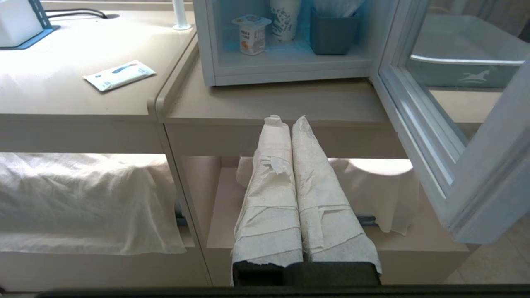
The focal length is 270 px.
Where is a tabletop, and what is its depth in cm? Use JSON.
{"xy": [282, 105], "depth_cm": 51.2}
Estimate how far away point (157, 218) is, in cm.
79.3
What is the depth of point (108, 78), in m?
0.573
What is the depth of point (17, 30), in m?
0.709
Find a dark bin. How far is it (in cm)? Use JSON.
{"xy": [333, 34], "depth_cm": 52.3}
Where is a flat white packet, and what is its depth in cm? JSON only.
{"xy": [119, 75], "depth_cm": 58.3}
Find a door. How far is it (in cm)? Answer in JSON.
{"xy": [422, 136], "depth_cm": 35.1}
